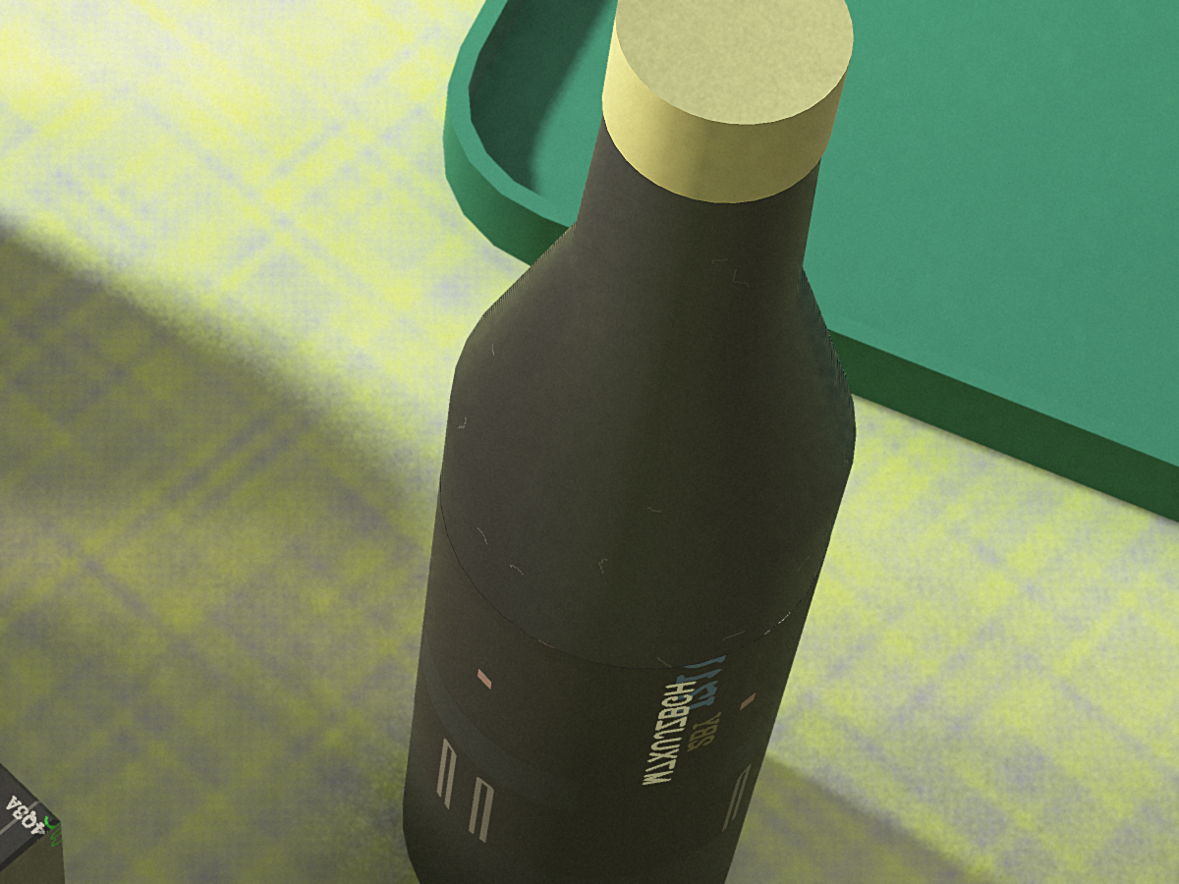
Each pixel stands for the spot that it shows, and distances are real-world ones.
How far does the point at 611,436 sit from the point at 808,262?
0.219 m

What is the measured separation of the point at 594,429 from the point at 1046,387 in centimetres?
22.1

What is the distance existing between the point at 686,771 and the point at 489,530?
0.222ft

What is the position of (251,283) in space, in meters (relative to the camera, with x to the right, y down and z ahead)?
(-0.065, -0.031, 0.708)

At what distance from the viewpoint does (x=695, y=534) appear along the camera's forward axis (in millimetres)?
516

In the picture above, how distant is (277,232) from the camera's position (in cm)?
71.4

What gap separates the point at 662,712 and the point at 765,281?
0.094 m

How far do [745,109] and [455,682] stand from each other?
152mm

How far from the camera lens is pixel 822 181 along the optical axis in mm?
729

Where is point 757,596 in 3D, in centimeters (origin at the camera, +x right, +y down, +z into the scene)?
(2.4, 2.2, 53.2)

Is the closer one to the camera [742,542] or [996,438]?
[742,542]

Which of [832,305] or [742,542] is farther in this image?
[832,305]

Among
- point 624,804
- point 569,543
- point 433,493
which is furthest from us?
point 433,493

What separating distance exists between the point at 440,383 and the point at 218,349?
4.3cm

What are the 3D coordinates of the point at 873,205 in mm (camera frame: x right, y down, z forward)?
(56, -47, 727)

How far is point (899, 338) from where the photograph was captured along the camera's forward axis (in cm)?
71.2

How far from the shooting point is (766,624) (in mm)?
544

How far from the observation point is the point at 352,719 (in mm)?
661

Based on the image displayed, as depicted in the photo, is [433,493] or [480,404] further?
[433,493]

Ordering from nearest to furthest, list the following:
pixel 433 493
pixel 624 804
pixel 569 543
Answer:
pixel 569 543
pixel 624 804
pixel 433 493

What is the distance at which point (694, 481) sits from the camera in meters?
0.510

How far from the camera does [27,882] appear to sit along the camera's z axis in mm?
584

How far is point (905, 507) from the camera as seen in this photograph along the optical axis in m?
0.695
